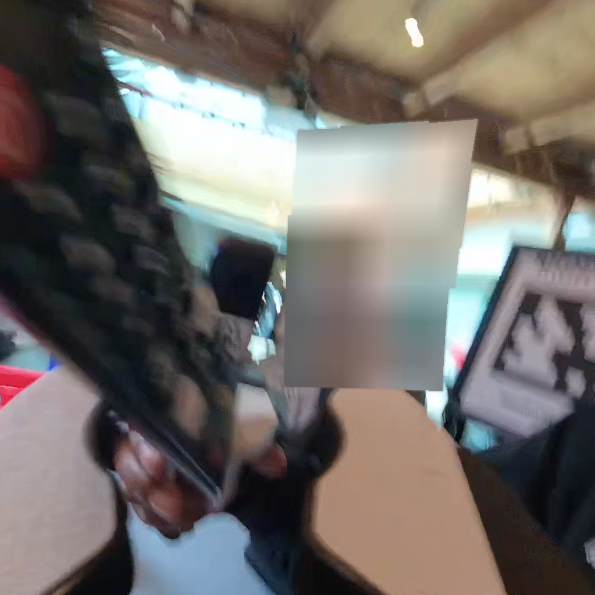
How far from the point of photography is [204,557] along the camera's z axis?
0.429 m

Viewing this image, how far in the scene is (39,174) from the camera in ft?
0.182

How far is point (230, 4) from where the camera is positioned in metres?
4.989

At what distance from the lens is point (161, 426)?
0.118 m

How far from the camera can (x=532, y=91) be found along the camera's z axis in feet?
17.873

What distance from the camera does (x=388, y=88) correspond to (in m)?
5.669

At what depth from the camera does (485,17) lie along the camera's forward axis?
14.901 feet

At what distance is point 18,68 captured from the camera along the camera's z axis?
5.2 cm

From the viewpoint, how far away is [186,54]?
515.4 cm
